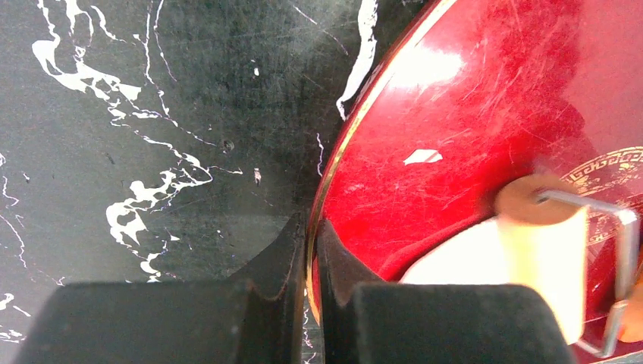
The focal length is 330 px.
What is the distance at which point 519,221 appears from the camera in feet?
0.45

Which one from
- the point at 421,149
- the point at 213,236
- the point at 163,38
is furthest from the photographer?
the point at 213,236

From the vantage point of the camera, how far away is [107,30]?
99mm

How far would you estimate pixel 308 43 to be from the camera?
0.350 feet

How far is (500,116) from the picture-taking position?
129 mm

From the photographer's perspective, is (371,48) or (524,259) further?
(524,259)

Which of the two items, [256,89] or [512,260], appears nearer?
[256,89]

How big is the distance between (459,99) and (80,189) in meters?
0.16

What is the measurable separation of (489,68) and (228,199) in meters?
0.12

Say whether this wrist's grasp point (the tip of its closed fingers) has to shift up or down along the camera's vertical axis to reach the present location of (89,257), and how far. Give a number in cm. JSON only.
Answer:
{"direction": "down", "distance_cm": 1.9}

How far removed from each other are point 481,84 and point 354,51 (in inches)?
1.95

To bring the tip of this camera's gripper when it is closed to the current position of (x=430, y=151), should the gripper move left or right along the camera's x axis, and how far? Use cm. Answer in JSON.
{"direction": "right", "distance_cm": 4.9}

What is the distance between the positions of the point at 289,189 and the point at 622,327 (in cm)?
26.0

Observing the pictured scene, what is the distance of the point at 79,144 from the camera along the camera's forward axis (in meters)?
0.12

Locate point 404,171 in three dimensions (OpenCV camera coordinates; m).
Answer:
(0.037, -0.006, 0.138)

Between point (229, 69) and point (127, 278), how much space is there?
0.435 feet

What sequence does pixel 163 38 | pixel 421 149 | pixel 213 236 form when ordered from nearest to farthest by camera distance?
pixel 163 38, pixel 421 149, pixel 213 236

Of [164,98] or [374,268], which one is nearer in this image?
[164,98]

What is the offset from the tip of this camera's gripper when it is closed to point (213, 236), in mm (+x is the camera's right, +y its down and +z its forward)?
(-48, 7, 11)

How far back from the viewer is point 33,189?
0.440 feet

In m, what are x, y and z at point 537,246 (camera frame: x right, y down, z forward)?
(0.096, 0.026, 0.140)

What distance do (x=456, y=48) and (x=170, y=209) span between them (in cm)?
13.2

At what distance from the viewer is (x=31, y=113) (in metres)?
0.11

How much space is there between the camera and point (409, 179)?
141 millimetres

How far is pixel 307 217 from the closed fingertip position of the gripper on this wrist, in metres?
0.007

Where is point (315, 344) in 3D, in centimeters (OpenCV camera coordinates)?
(0.0, 11.3, 23.1)

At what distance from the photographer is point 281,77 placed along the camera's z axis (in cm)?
11.3
